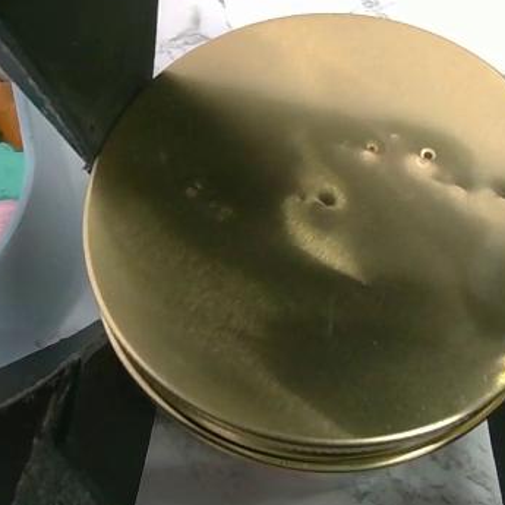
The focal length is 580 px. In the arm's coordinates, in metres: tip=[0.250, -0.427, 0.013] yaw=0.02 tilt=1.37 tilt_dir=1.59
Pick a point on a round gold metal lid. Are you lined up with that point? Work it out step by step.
Round gold metal lid: pixel (333, 218)
Going straight down, the gripper lands at: (316, 307)
Error right in the picture ≈ 0.003 m
Error up in the picture ≈ -0.009 m (measured in the arm's xy plane; from this camera angle, the point appears above the landing spot)
Picture right, in the arm's axes = (cos(yaw), sin(yaw)) = (cos(0.02), sin(0.02)) = (1.000, 0.020)
Picture up, in the arm's axes = (-sin(yaw), cos(yaw)) = (-0.020, 1.000)
Move = error right × picture right + error up × picture up = 0.003 × (1.000, 0.020) + (-0.009) × (-0.020, 1.000) = (0.003, -0.009) m
Target = tip + move = (0.250, -0.427) + (0.003, -0.009) = (0.253, -0.436) m
Length of the move = √(0.003² + (-0.009)²) = 0.009 m
Lined up (within 0.02 m)? 0.009 < 0.02, so yes
